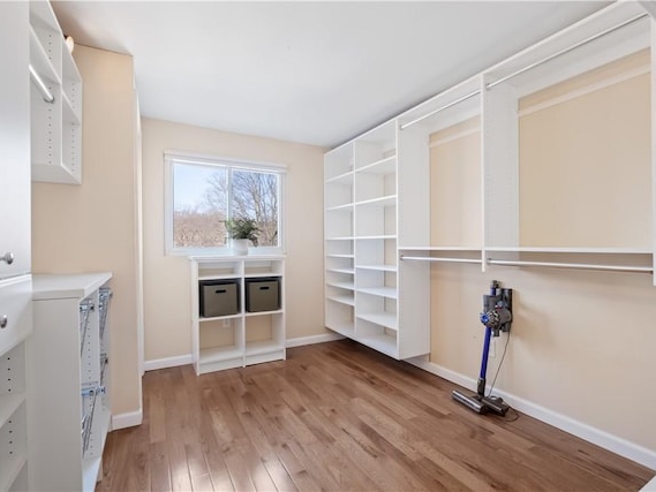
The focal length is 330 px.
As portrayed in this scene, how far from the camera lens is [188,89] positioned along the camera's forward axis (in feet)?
8.57

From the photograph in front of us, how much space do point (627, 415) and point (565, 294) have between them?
696mm

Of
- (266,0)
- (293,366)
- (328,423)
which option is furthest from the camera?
(293,366)

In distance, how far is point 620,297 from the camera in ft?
5.96

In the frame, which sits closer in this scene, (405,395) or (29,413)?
(29,413)

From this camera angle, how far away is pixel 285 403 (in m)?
2.47

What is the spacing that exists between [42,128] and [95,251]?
78cm

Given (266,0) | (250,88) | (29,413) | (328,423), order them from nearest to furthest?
(29,413) → (266,0) → (328,423) → (250,88)

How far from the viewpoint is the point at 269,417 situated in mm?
2274

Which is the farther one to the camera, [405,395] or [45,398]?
[405,395]

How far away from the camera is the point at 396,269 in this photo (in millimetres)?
2948

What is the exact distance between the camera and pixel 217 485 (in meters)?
1.63

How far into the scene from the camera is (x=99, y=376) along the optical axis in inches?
66.1

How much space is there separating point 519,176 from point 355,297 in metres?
1.89

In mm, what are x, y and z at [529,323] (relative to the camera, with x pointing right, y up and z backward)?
(1390, -533, -2247)

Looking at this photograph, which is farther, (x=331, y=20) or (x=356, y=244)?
(x=356, y=244)

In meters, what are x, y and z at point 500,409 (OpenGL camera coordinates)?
(1.18, -1.12, -2.23)

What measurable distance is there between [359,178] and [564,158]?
5.91 feet

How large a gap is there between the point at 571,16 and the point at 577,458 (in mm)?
2421

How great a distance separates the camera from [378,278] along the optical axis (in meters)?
3.60

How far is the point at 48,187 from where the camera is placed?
1.97 metres

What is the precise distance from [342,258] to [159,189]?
7.00ft

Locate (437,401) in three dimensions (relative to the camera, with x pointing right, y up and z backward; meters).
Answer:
(0.82, -1.17, -2.45)
